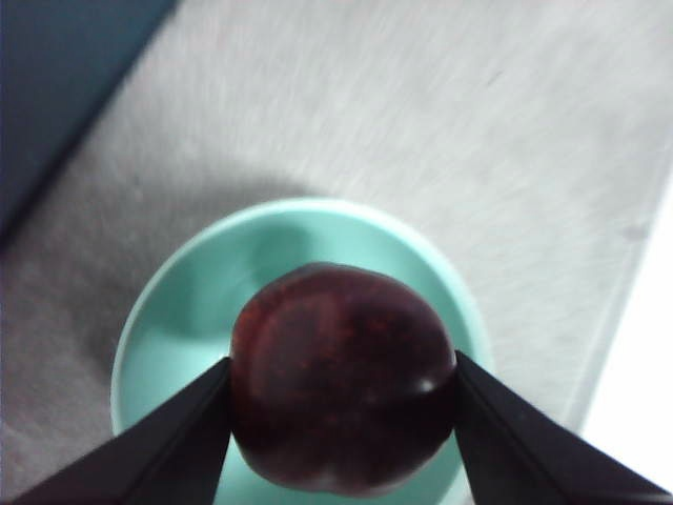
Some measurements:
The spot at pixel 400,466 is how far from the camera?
10.2 cm

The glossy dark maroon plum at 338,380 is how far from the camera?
10.2 cm

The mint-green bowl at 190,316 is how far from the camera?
17.9 cm

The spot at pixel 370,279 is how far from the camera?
11.6 cm

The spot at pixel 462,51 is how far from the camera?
24.9 cm

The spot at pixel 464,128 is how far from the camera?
24.2 cm

